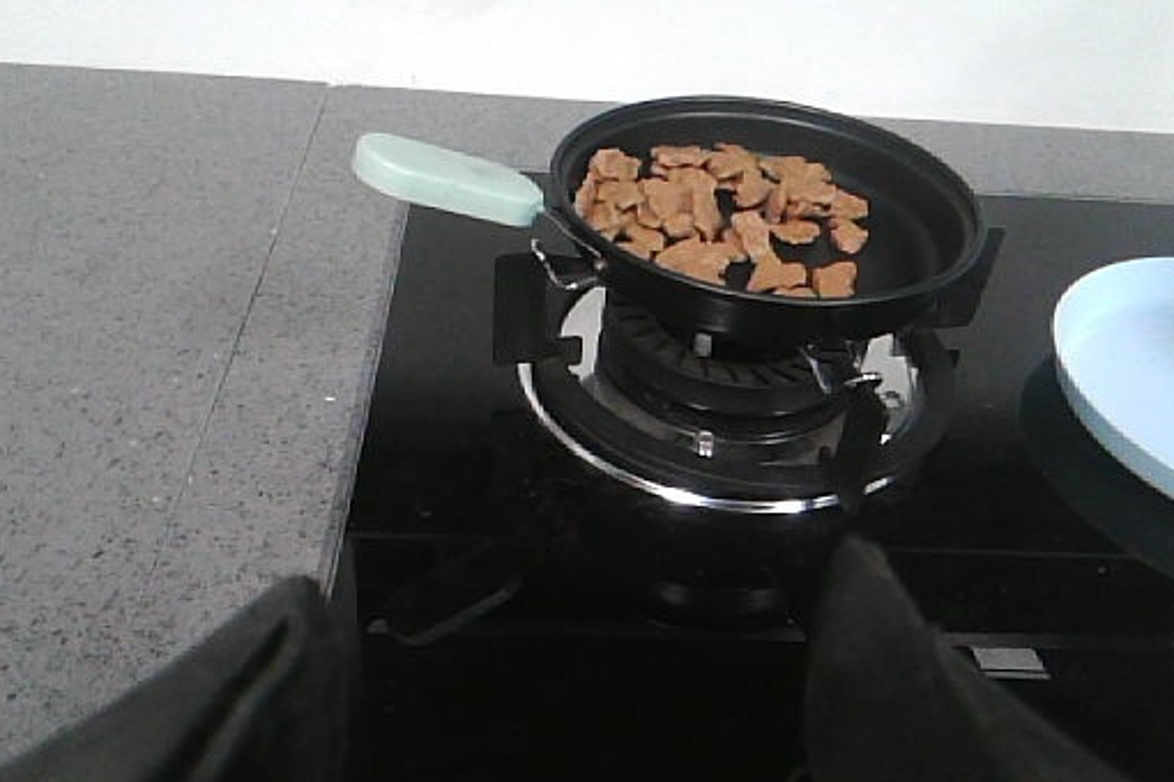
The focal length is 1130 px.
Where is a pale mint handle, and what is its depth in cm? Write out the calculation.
Location: (424, 173)
Edges: (355, 156), (542, 206)
Span in the image = sqrt((542 - 355)**2 + (206 - 156)**2) = 194 px
True span ~ 6.3 cm
Distance = focal length * true span / span in the image = 1130 * 6.3 / 194 = 36.7 cm
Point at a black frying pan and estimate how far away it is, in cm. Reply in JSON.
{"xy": [926, 224], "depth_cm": 45.2}
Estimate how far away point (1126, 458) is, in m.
0.441
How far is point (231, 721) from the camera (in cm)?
8.8
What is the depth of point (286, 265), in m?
0.527
